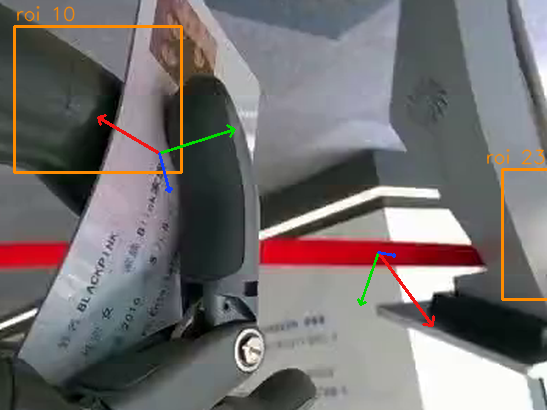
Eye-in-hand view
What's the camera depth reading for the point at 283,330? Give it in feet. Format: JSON {"value_ft": 12.1}
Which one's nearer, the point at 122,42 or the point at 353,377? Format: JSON {"value": "point at 122,42"}
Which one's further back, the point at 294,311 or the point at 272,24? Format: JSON {"value": "point at 294,311"}
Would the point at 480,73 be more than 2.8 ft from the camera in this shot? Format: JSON {"value": true}
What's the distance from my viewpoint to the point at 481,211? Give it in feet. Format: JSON {"value_ft": 3.9}
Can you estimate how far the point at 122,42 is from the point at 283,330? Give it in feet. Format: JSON {"value_ft": 7.6}
